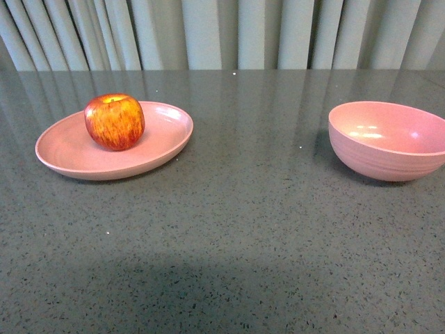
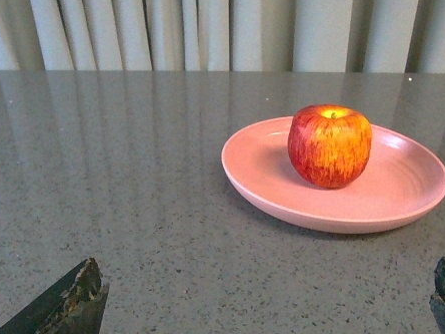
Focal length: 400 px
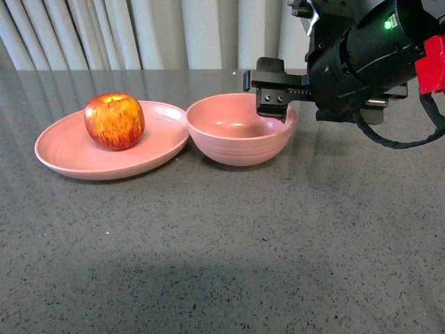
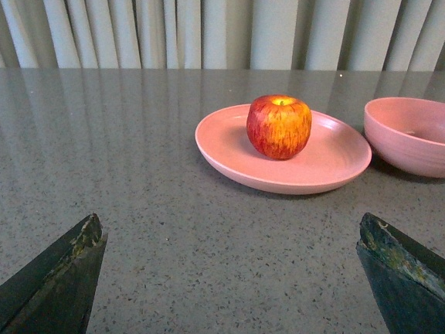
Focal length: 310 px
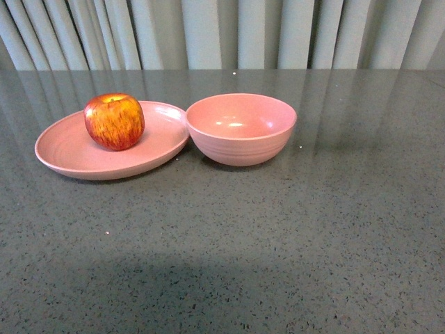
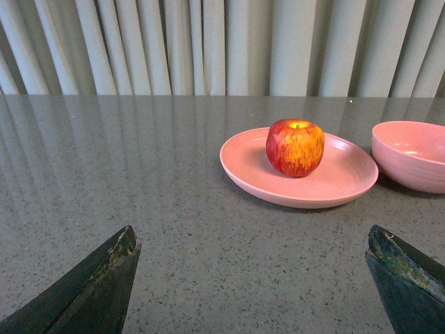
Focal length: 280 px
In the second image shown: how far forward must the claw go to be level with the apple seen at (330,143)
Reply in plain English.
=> The forward distance from the fingertips along the approach axis to the apple seen at (330,143) is 212 mm.
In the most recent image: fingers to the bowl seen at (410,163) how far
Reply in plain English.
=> The bowl seen at (410,163) is located 278 mm from the end effector's fingertips.
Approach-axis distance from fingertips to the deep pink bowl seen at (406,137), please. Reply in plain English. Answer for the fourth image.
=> Along the gripper's pointing direction, the deep pink bowl seen at (406,137) lies ahead of the fingertips by 184 mm.
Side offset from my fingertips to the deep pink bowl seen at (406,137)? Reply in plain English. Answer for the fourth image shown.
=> Taken left-right from the claw, the deep pink bowl seen at (406,137) is located 193 mm right.
